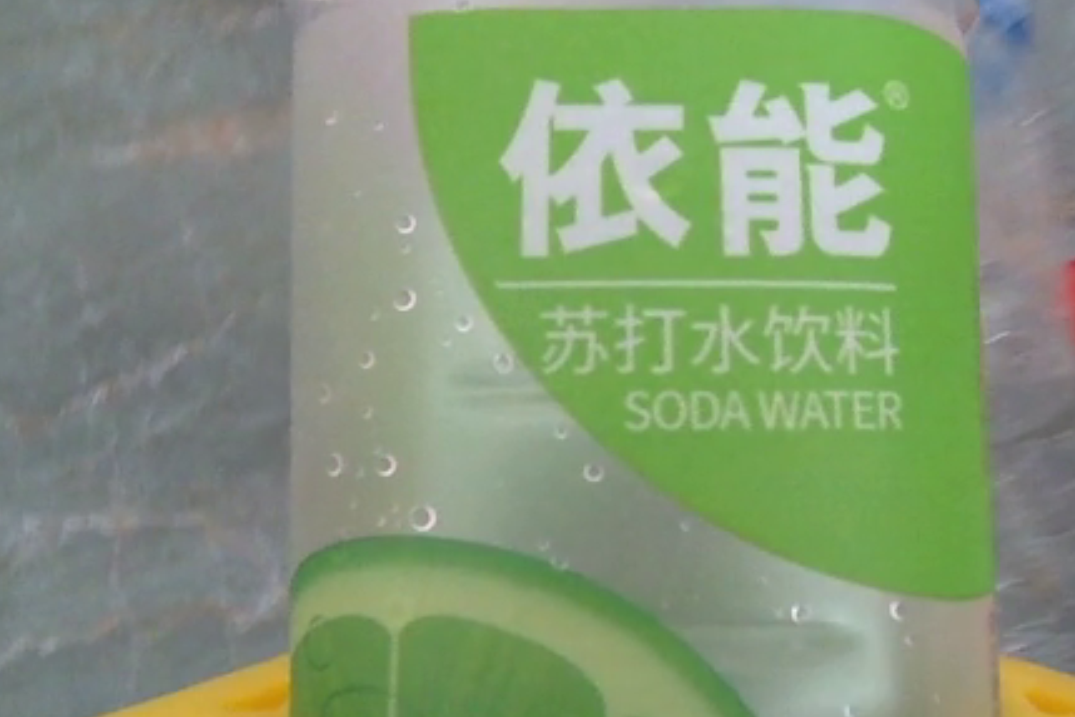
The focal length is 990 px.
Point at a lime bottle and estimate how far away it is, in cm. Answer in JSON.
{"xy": [645, 542], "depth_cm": 6.1}
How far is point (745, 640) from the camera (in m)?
0.060
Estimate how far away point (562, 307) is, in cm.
6.3
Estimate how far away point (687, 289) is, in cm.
6.3
